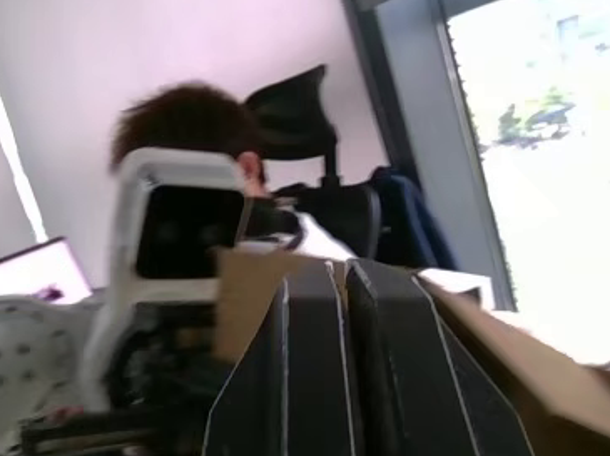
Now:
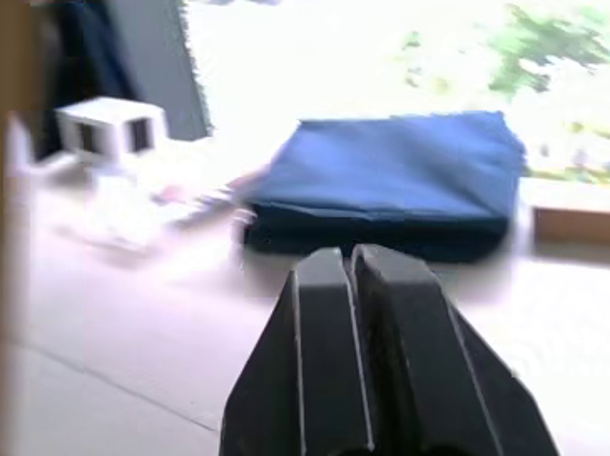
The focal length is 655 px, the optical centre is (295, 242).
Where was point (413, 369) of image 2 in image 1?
on the gripper
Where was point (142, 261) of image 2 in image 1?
hidden
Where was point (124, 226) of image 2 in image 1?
hidden
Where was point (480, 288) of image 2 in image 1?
out of view
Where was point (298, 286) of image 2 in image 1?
on the gripper
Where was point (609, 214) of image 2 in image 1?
out of view
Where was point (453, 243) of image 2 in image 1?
out of view
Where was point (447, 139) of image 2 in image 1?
out of view
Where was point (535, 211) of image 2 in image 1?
out of view
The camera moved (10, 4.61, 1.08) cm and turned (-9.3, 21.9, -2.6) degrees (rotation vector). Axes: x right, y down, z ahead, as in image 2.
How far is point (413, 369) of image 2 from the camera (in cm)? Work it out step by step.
In image 1: it moves with the camera, so can't triangulate
Depth by eye ≈ 6.7 cm
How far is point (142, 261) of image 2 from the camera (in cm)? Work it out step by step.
In image 1: hidden, so can't triangulate
Depth by eye ≈ 61.2 cm
